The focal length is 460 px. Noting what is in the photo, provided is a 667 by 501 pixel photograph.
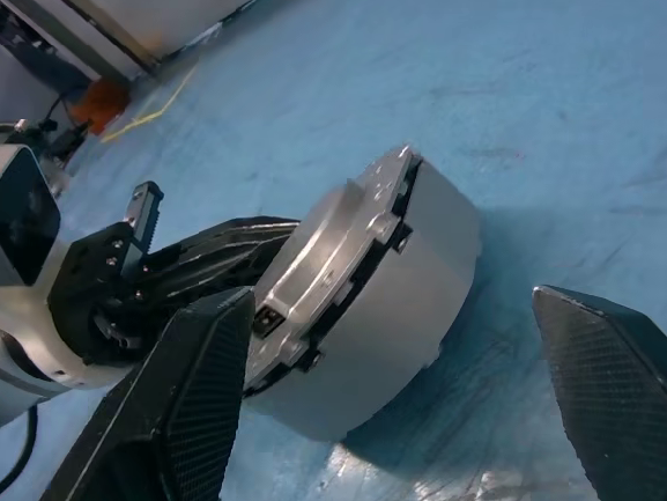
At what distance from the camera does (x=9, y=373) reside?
0.173 m

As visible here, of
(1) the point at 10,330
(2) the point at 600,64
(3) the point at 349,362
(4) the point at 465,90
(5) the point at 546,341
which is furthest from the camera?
(4) the point at 465,90

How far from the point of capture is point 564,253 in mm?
153

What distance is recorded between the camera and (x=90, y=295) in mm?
153

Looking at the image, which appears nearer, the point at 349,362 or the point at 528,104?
the point at 349,362

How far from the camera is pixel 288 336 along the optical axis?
11.3cm

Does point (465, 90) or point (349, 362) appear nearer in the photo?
point (349, 362)

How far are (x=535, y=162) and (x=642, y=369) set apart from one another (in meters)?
0.136

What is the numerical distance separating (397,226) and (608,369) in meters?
0.057

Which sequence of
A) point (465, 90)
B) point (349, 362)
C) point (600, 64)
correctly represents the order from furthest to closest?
point (465, 90) → point (600, 64) → point (349, 362)

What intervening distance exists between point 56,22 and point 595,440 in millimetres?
1027

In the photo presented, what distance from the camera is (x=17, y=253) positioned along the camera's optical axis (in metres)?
0.146

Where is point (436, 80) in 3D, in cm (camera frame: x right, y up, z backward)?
(6.0, 9.9, -26.2)

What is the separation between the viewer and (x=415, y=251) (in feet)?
0.385

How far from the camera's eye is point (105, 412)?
0.064 metres

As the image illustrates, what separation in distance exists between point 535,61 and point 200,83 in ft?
1.652

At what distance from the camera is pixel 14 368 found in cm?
17.2

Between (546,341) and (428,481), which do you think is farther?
(428,481)

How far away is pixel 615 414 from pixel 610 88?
15.8cm

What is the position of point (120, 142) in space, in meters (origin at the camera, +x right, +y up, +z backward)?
(-0.360, 0.182, -0.767)

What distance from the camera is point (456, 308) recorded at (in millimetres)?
126

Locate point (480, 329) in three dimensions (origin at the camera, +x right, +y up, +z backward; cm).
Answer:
(5.1, -2.8, -15.7)

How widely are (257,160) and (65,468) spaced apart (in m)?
0.315
